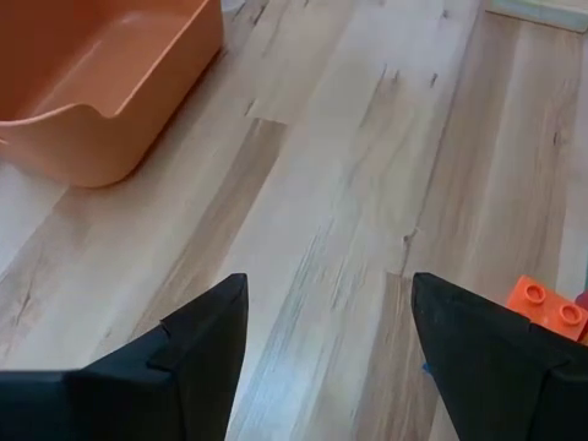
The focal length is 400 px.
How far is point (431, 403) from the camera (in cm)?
18.5
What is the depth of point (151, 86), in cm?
25.2
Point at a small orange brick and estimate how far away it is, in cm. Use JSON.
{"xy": [535, 300], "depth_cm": 18.2}
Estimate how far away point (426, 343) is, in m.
0.097
